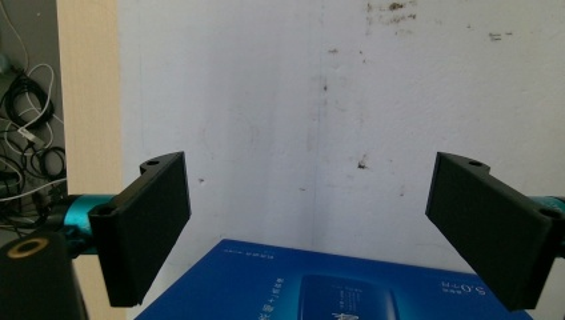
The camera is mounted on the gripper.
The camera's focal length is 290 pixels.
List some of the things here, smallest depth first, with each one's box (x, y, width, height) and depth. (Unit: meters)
1. blue box: [137, 240, 395, 80], 0.213 m
2. black cable: [0, 73, 55, 56], 1.057 m
3. black cable: [39, 147, 28, 34], 1.078 m
4. black cable: [20, 143, 27, 36], 1.120 m

